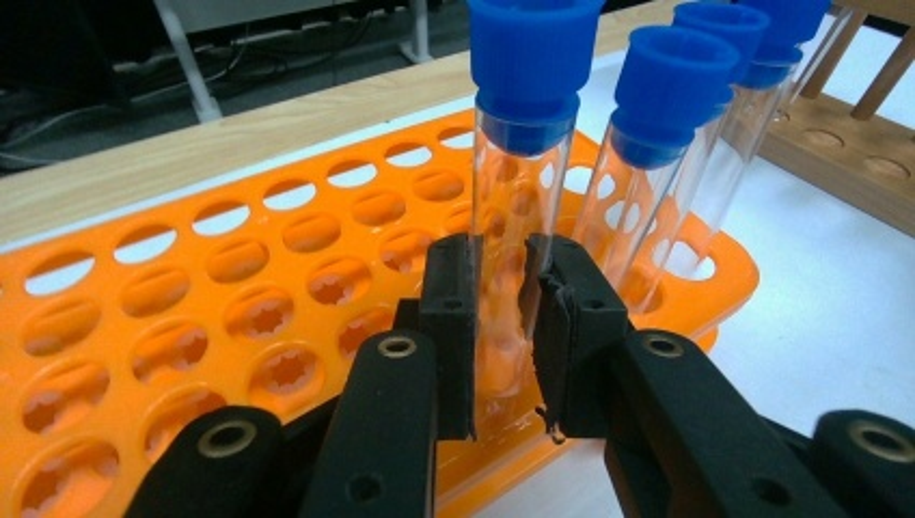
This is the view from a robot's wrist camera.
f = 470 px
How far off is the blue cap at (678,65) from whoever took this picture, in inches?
The z-distance from the camera to the blue cap at (678,65) is 2.7 inches.
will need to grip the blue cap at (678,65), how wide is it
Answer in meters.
The real width of the blue cap at (678,65) is roughly 0.016 meters.
